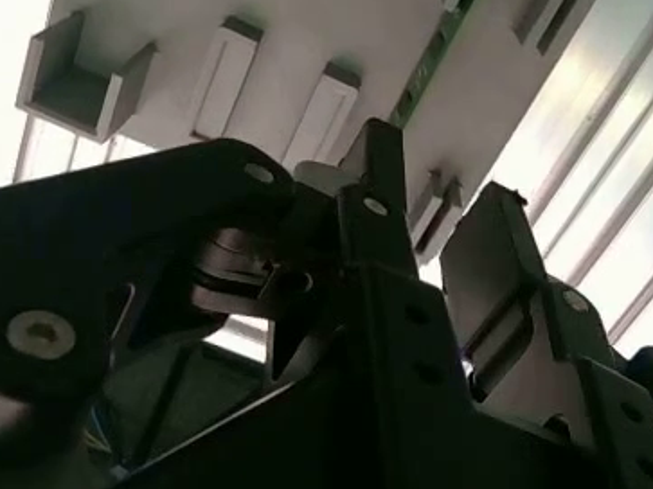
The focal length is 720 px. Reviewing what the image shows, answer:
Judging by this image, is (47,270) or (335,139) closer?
(47,270)

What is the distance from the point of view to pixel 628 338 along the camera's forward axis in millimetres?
371

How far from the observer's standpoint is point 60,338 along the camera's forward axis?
0.245ft

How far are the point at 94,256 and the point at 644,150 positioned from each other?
30.0 centimetres

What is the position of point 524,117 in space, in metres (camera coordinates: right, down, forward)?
(0.091, -0.059, 0.321)

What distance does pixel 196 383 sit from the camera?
142.5 centimetres

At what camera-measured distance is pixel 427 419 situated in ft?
0.252

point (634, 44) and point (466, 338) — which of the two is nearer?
point (466, 338)

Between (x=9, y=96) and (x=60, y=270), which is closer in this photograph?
(x=60, y=270)

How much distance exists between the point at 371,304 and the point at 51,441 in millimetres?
39

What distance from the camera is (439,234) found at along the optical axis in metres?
0.329

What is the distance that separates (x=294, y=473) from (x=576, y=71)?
279 millimetres

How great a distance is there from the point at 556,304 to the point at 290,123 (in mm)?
226

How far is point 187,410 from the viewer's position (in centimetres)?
138.8

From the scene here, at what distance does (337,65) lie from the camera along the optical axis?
311 mm

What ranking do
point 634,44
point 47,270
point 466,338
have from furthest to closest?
point 634,44 → point 466,338 → point 47,270

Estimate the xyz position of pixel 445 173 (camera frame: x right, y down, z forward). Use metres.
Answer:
(0.056, -0.034, 0.334)

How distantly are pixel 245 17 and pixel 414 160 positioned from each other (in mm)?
99

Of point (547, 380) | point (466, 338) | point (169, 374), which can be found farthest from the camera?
point (169, 374)

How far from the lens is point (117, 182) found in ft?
0.326

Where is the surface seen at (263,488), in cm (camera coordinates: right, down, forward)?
(-0.6, 2.4, 7.1)

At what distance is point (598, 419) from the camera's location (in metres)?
0.089

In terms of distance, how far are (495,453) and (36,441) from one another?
0.047 m
